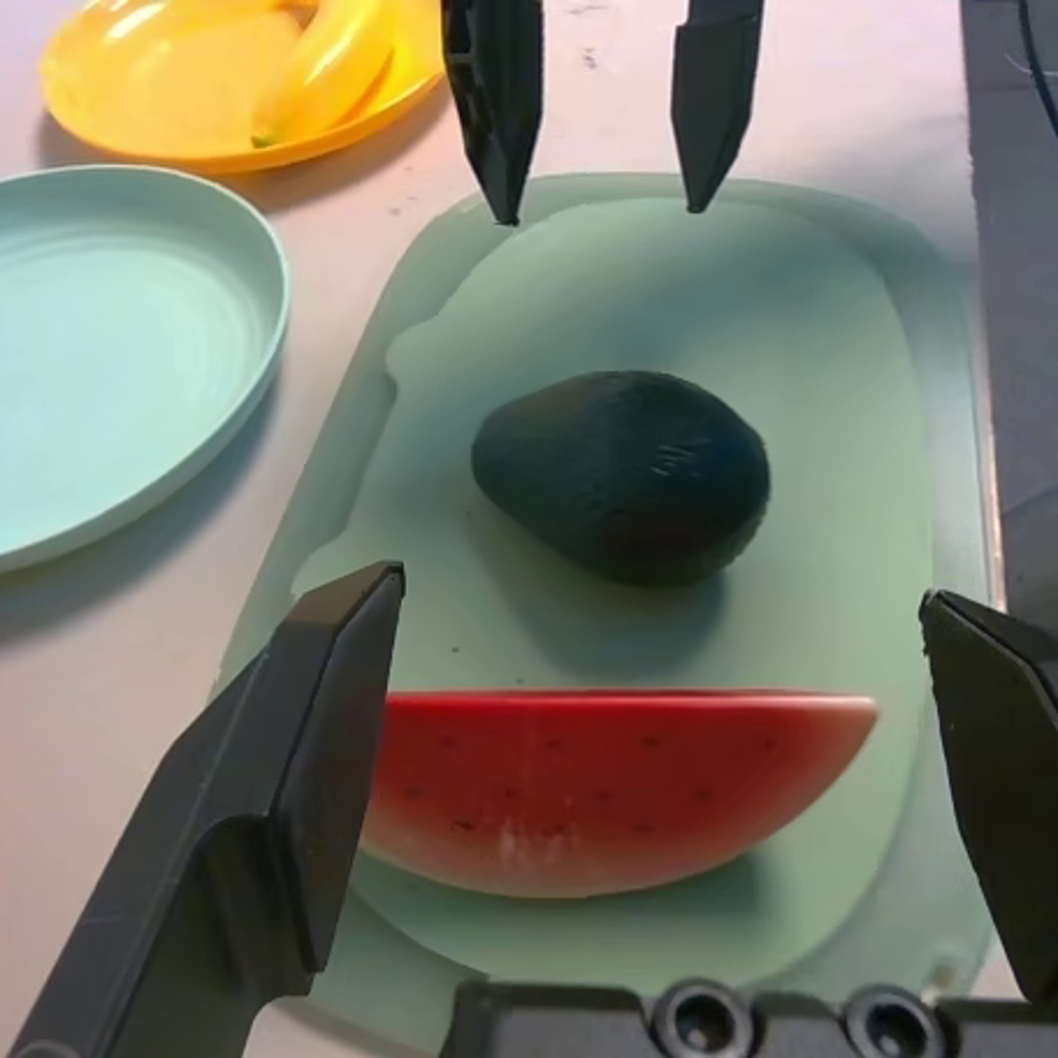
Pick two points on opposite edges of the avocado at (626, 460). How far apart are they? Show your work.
Real span ≈ 5.6 cm
Edge pixels: (576, 562), (669, 375)
Apparent span = √((669 − 576)² + (562 − 375)²) = 209 px
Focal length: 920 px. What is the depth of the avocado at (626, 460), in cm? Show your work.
Depth = focal length × real span / apparent span = 920 × 5.6 / 209 = 24.7 cm
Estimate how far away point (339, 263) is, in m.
0.36
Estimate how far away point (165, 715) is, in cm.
25.4
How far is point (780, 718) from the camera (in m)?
0.17
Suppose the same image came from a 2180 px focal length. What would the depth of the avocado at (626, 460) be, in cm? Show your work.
Depth = focal length × real span / apparent span = 2180 × 5.6 / 209 = 58.4 cm
